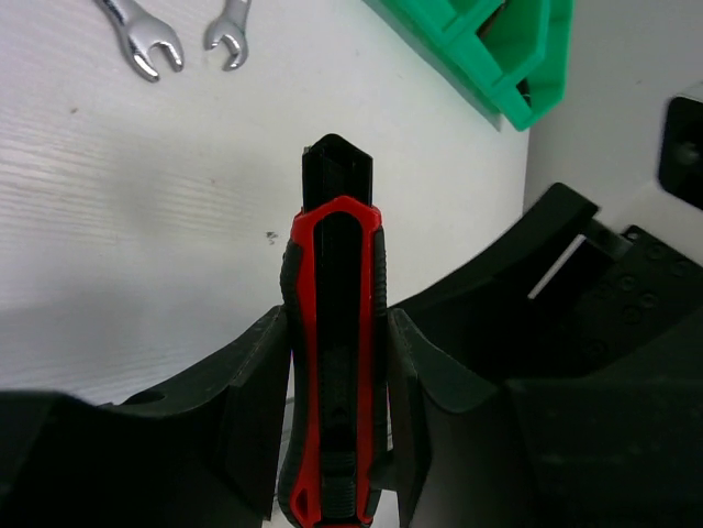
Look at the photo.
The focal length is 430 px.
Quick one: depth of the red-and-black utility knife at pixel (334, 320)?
About 13.5 cm from the camera.
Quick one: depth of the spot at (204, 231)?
About 24.5 cm from the camera.
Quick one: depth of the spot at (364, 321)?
About 13.6 cm from the camera.
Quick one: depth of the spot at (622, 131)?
About 67.6 cm from the camera.
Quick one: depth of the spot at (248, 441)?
About 8.4 cm from the camera.
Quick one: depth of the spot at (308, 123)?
About 30.4 cm from the camera.
